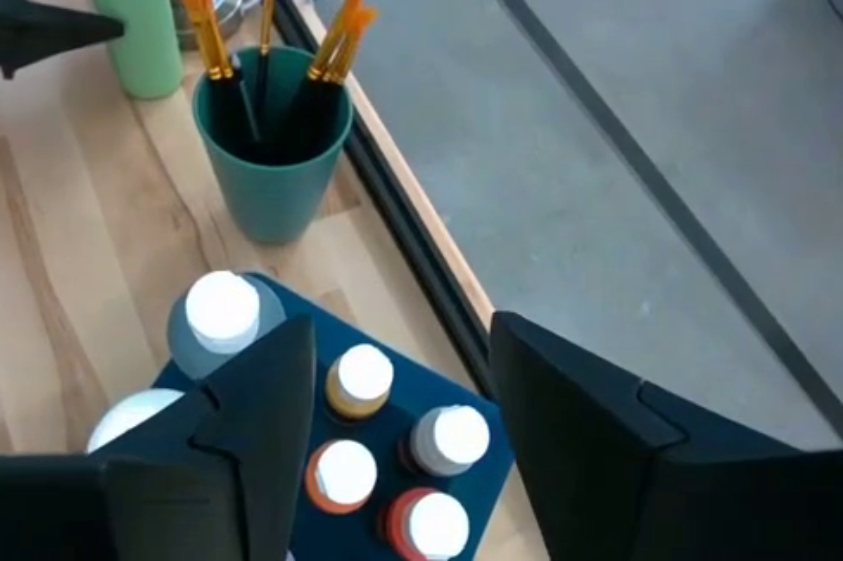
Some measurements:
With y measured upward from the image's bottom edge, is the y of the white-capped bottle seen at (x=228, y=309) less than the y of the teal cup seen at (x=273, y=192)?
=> yes
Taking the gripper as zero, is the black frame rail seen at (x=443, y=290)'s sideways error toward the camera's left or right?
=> right
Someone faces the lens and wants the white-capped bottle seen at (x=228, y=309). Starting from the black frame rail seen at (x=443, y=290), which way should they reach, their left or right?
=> right
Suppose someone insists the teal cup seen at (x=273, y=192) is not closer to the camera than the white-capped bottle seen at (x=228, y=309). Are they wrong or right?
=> right
